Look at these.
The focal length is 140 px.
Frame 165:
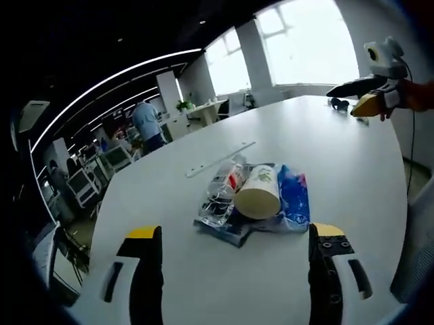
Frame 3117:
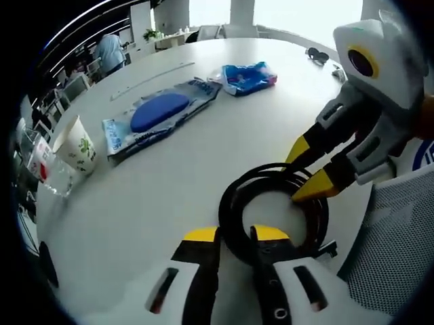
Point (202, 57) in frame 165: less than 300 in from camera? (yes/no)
yes

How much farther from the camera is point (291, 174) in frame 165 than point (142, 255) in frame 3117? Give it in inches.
7.4 in

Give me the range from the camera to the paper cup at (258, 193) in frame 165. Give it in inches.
7.9 in

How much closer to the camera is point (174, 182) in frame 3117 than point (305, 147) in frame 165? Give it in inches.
11.1 in

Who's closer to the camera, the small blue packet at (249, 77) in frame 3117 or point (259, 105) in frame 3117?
point (259, 105) in frame 3117

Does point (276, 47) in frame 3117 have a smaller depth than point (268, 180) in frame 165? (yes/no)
no

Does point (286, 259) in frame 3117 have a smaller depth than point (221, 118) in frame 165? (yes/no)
yes

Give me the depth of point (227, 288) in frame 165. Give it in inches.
6.0 in

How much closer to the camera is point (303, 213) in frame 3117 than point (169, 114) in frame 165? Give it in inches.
169.7 in

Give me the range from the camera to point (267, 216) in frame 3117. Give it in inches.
5.2 in

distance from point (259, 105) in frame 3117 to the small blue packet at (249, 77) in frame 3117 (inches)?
3.9 in

